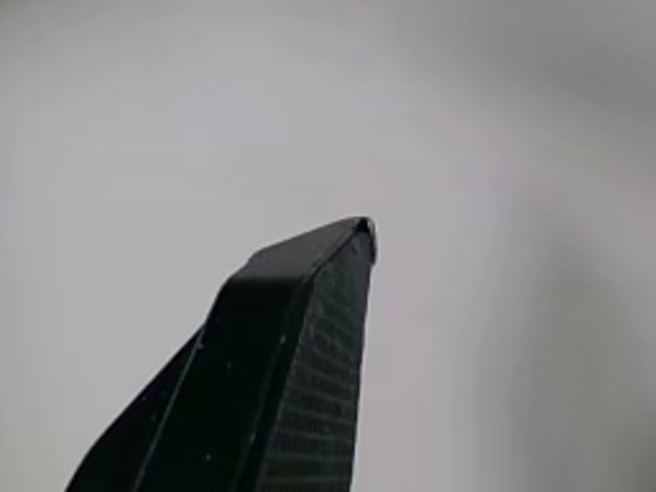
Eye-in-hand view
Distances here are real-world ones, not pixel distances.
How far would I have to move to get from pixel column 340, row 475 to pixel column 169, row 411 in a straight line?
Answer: about 1.9 cm
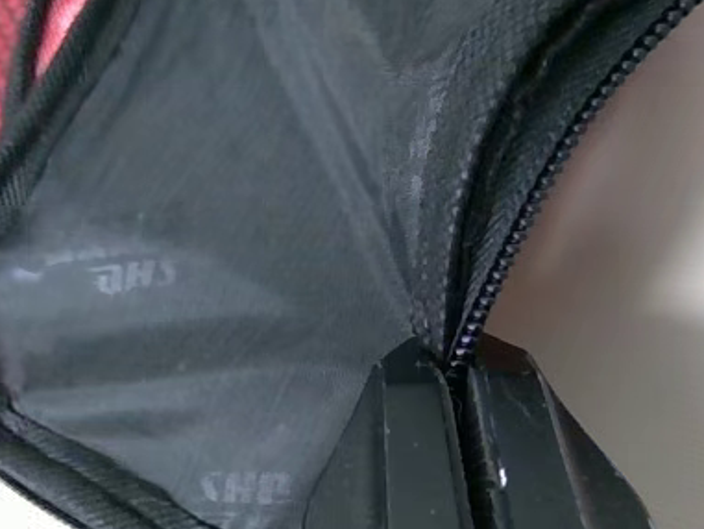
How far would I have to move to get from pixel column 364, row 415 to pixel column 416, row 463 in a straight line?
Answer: about 0.9 cm
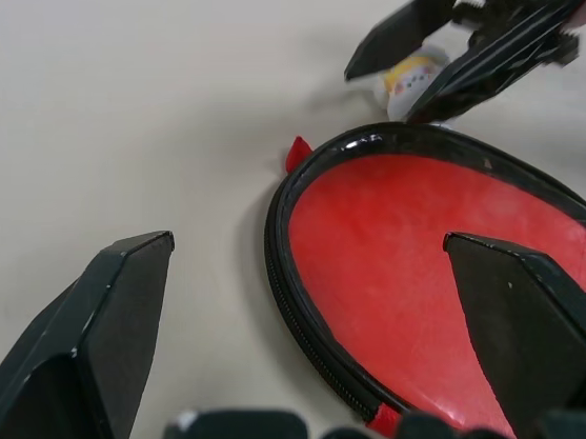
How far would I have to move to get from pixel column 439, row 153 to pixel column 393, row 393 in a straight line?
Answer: about 15.3 cm
